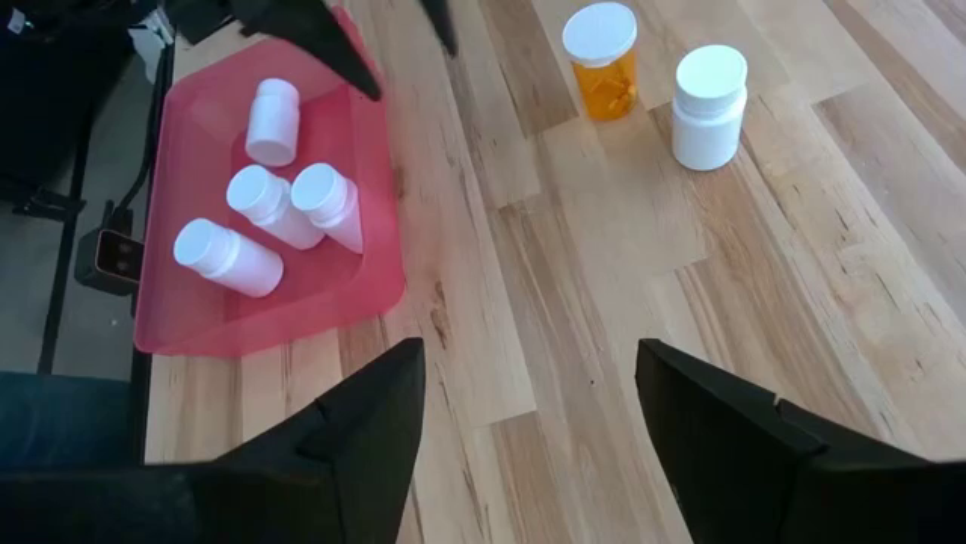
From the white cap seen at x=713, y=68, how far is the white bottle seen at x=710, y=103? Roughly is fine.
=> 2 cm
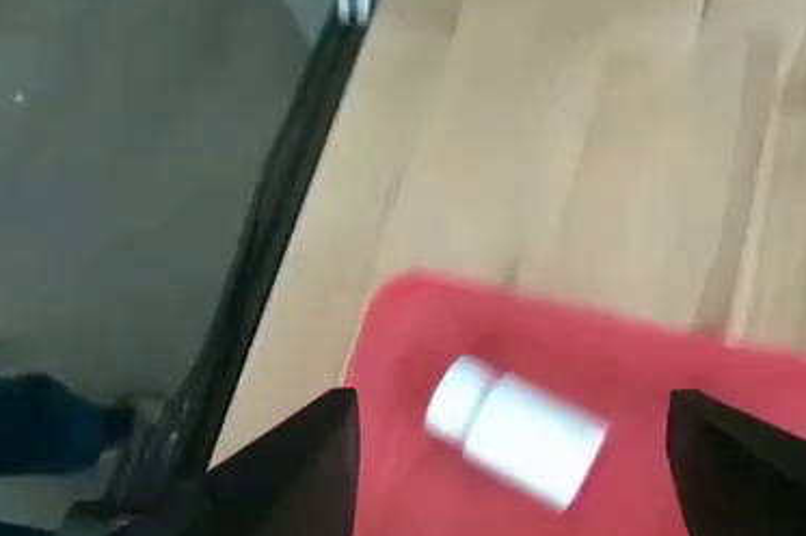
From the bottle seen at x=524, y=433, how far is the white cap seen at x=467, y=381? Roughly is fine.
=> 3 cm
